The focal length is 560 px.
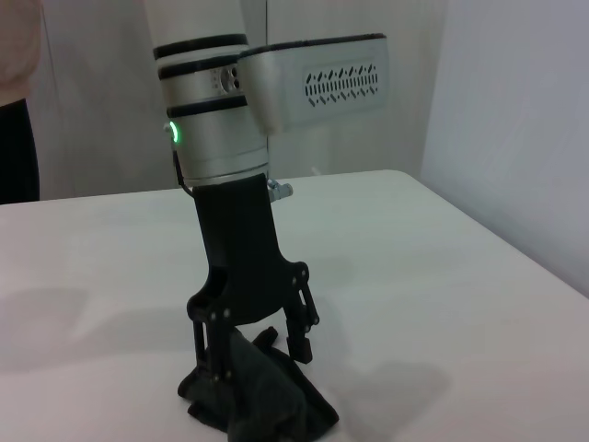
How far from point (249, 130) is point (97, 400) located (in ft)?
0.78

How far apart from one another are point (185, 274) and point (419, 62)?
56.9cm

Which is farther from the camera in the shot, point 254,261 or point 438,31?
point 438,31

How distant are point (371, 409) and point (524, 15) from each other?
479 millimetres

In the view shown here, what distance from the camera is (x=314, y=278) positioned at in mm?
563

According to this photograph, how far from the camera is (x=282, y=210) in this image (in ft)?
2.30

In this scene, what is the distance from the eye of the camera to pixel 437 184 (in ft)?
2.72

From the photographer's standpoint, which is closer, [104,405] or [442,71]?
[104,405]

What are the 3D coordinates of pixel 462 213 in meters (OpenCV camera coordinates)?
(0.207, -0.012, 0.714)

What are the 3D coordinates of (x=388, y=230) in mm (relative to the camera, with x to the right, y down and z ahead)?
(105, 10, 665)

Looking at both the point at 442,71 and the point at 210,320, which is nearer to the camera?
the point at 210,320

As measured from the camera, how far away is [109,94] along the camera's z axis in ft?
4.41

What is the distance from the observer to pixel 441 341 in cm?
48.2

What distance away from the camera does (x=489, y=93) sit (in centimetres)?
70.4

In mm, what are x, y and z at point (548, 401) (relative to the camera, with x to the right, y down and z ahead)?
(186, 135, 424)

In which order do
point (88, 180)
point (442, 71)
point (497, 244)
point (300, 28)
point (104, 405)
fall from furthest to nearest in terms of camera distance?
point (88, 180)
point (300, 28)
point (442, 71)
point (497, 244)
point (104, 405)

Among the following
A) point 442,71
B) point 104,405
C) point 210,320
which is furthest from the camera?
point 442,71

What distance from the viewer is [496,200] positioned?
2.324ft

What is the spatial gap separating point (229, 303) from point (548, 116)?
0.46 meters

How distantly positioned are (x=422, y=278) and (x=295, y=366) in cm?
19.8

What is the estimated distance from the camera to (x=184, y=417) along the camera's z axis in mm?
393

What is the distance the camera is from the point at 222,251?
12.74 inches

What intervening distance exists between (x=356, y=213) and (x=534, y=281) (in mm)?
222
